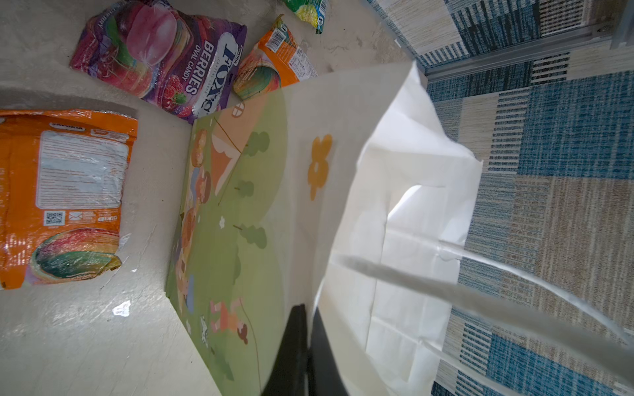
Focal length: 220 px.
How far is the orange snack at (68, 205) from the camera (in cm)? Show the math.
Real span ~ 14.5 cm
Edge pixels: (68, 110), (68, 280)
Apparent span = 280 - 110 = 170 px
Depth = focal length * real span / apparent span = 220 * 14.5 / 170 = 18.8 cm
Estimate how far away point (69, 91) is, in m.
0.209
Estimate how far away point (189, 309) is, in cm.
19.4
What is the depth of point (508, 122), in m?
0.601
